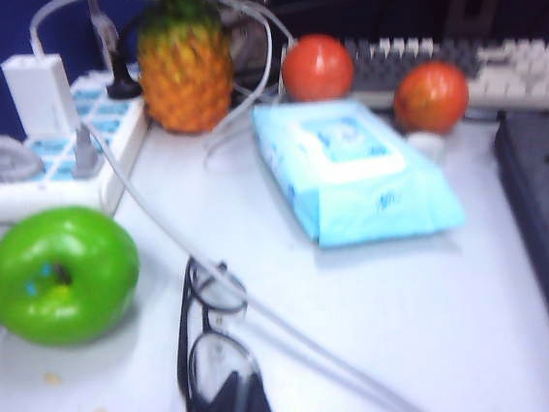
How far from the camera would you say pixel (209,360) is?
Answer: 265 mm.
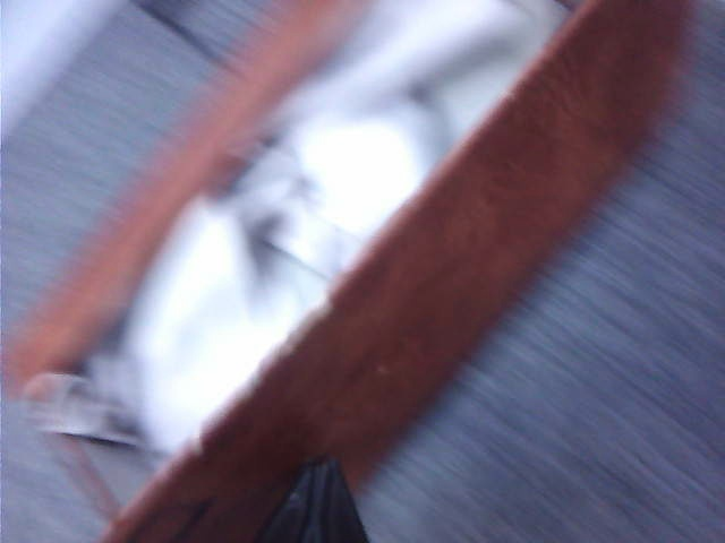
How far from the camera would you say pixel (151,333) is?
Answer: 131 mm.
